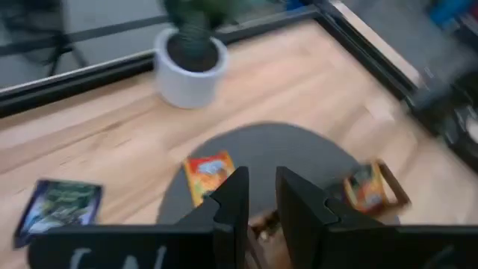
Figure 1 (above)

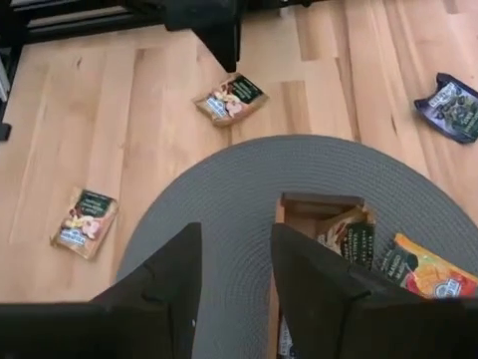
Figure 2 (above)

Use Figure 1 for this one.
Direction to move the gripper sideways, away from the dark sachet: right.
